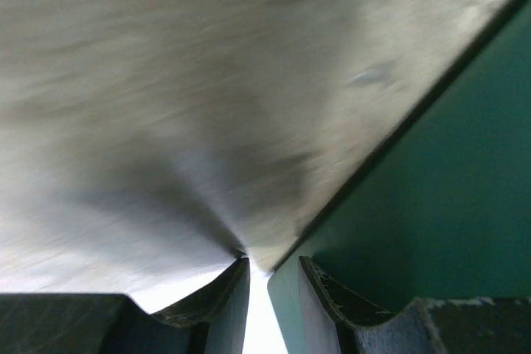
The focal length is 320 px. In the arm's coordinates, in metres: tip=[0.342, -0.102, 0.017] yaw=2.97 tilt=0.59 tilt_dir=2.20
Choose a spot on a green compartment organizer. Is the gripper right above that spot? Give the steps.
Green compartment organizer: at (474, 185)
Where the gripper would land: (269, 255)
Offset right in the image ≈ 0.048 m
Offset up in the image ≈ 0.075 m
Image right, in the arm's axes = (cos(yaw), sin(yaw)) = (cos(2.97), sin(2.97)) = (-0.985, 0.171)
Image up, in the arm's axes = (-sin(yaw), cos(yaw)) = (-0.171, -0.985)
Move = offset right · image right + offset up · image up = 0.048 · (-0.985, 0.171) + 0.075 · (-0.171, -0.985) = (-0.060, -0.066) m
New position = tip + move = (0.342, -0.102) + (-0.060, -0.066) = (0.282, -0.168) m
Length of the move = √((-0.060)² + (-0.066)²) = 0.089 m
Lined up (within 0.02 m)? 0.089 ≥ 0.02, so no
